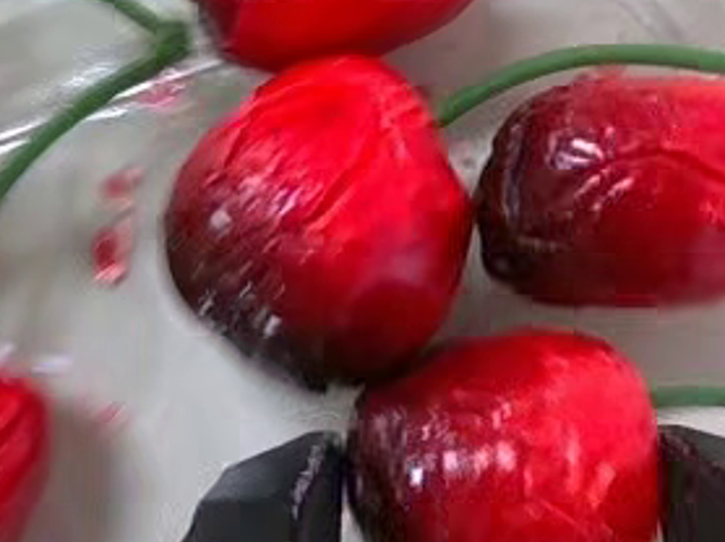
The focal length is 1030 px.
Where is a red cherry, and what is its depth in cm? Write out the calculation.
Location: (509, 470)
Edge pixels: (350, 488), (659, 454)
Apparent size = √((659 - 350)² + (488 - 454)²) = 311 px
Real size ≈ 2.9 cm
Depth = focal length · real size / apparent size = 1030 · 2.9 / 311 = 9.6 cm
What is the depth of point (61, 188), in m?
0.113
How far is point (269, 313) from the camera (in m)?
0.096
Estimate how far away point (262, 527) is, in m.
0.080
